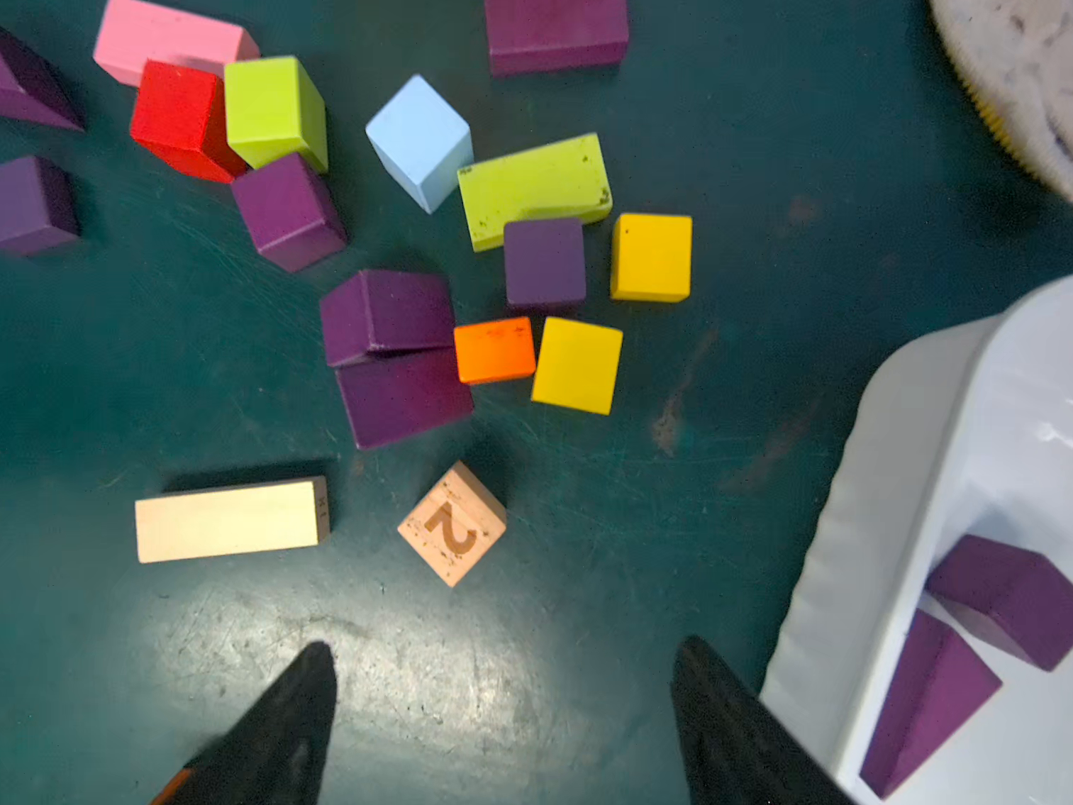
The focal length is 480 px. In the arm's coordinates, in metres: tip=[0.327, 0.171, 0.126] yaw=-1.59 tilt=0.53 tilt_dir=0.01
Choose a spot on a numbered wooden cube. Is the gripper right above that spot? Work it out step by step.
Numbered wooden cube: at (452, 525)
Where the gripper would land: (499, 546)
Gap right in the image ≈ -0.017 m
Gap up in the image ≈ 0.014 m
Image right, in the arm's axes = (cos(yaw), sin(yaw)) = (cos(-1.59), sin(-1.59)) = (-0.019, -1.000)
Image up, in the arm's axes = (-sin(yaw), cos(yaw)) = (1.000, -0.019)
Move = gap right · image right + gap up · image up = -0.017 · (-0.019, -1.000) + 0.014 · (1.000, -0.019) = (0.014, 0.017) m
New position = tip + move = (0.327, 0.171) + (0.014, 0.017) = (0.341, 0.188) m
Distance to move = √(0.014² + 0.017²) = 0.022 m
Lined up (within 0.02 m)? 0.022 ≥ 0.02, so no
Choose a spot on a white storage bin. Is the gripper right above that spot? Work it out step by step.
White storage bin: at (879, 457)
Where the gripper would land: (499, 546)
Gap right in the image ≈ 0.137 m
Gap up in the image ≈ 0.039 m
Image right, in the arm's axes = (cos(yaw), sin(yaw)) = (cos(-1.59), sin(-1.59)) = (-0.019, -1.000)
Image up, in the arm's axes = (-sin(yaw), cos(yaw)) = (1.000, -0.019)
Move = gap right · image right + gap up · image up = 0.137 · (-0.019, -1.000) + 0.039 · (1.000, -0.019) = (0.036, -0.138) m
New position = tip + move = (0.327, 0.171) + (0.036, -0.138) = (0.363, 0.033) m
Distance to move = √(0.036² + (-0.138)²) = 0.143 m
Lined up (within 0.02 m)? 0.143 ≥ 0.02, so no
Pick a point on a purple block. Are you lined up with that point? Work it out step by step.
Purple block: at (1013, 600)
Where the gripper would land: (499, 546)
Gap right in the image ≈ 0.185 m
Gap up in the image ≈ -0.009 m
Image right, in the arm's axes = (cos(yaw), sin(yaw)) = (cos(-1.59), sin(-1.59)) = (-0.019, -1.000)
Image up, in the arm's axes = (-sin(yaw), cos(yaw)) = (1.000, -0.019)
Move = gap right · image right + gap up · image up = 0.185 · (-0.019, -1.000) + (-0.009) · (1.000, -0.019) = (-0.013, -0.185) m
New position = tip + move = (0.327, 0.171) + (-0.013, -0.185) = (0.314, -0.014) m
Distance to move = √((-0.013)² + (-0.185)²) = 0.185 m
Lined up (within 0.02 m)? 0.185 ≥ 0.02, so no
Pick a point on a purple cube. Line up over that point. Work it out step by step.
Purple cube: at (543, 262)
Where the gripper would land: (499, 546)
Gap right in the image ≈ 0.016 m
Gap up in the image ≈ 0.106 m
Image right, in the arm's axes = (cos(yaw), sin(yaw)) = (cos(-1.59), sin(-1.59)) = (-0.019, -1.000)
Image up, in the arm's axes = (-sin(yaw), cos(yaw)) = (1.000, -0.019)
Move = gap right · image right + gap up · image up = 0.016 · (-0.019, -1.000) + 0.106 · (1.000, -0.019) = (0.106, -0.018) m
New position = tip + move = (0.327, 0.171) + (0.106, -0.018) = (0.433, 0.153) m
Distance to move = √(0.106² + (-0.018)²) = 0.108 m
Lined up before the move (within 0.02 m)? 0.108 ≥ 0.02, so no
